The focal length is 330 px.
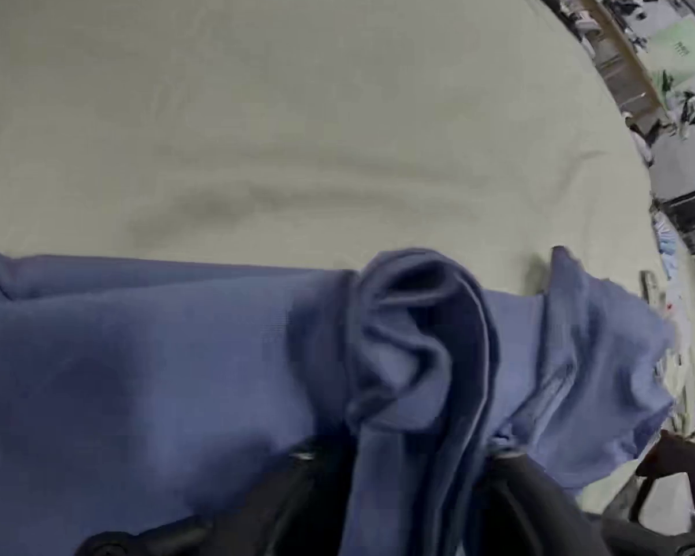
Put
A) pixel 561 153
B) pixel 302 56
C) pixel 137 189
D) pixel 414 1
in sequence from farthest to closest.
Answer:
pixel 561 153
pixel 414 1
pixel 302 56
pixel 137 189

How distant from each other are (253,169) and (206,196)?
0.068ft

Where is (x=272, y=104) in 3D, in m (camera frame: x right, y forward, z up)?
(-0.033, 0.125, 0.072)

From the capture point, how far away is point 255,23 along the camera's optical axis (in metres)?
0.130

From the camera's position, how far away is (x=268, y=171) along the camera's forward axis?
11.9cm

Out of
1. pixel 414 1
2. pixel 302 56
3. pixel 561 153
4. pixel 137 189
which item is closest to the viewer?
pixel 137 189

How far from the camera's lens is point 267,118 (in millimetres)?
122

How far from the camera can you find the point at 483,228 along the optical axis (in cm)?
18.5

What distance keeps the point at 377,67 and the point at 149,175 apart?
0.138 meters

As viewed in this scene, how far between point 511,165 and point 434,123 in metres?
0.086

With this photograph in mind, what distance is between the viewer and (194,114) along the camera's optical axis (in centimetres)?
10.7

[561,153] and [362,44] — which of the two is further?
[561,153]

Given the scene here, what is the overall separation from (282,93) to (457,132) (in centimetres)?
11.6

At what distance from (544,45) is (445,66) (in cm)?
45.0

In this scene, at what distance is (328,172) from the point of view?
0.437ft

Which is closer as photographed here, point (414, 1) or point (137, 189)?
point (137, 189)

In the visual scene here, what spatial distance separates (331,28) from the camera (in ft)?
0.512

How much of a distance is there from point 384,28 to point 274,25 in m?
0.087

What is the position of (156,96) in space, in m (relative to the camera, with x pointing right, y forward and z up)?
(-0.075, 0.100, 0.068)

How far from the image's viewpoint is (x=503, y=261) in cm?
18.8

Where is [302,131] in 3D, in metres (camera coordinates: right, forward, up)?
(-0.020, 0.129, 0.061)

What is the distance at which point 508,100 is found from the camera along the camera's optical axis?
0.817 feet
